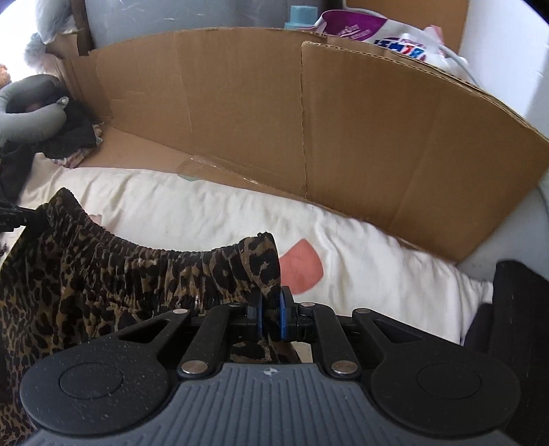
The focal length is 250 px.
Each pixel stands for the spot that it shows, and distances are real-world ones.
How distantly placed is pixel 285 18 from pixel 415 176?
285 mm

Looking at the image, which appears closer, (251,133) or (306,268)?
(306,268)

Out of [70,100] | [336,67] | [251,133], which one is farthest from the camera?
[70,100]

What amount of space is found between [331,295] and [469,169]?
0.174 m

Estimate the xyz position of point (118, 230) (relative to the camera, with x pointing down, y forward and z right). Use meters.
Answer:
(-0.005, 0.291, -0.198)

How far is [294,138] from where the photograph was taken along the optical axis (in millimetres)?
265

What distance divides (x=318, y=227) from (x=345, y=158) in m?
0.083

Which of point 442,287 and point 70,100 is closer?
point 442,287

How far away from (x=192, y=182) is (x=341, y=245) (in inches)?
8.37

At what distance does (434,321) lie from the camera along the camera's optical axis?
0.209 m

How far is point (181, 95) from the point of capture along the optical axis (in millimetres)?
318

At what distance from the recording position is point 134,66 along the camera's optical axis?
32.0 centimetres

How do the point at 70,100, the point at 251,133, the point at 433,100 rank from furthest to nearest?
the point at 70,100 → the point at 251,133 → the point at 433,100

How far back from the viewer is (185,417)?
1.55 inches

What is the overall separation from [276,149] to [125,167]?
0.293 m

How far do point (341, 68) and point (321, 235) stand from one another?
0.568 ft

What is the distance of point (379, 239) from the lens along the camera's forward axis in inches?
10.40

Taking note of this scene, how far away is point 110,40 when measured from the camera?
12.28 inches

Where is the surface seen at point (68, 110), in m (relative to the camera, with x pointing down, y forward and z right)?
(-0.297, 0.419, -0.491)

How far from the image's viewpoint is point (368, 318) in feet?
0.273

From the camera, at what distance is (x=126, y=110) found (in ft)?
1.394

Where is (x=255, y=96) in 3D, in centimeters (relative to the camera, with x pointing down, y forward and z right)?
(-15.0, 25.3, -1.8)
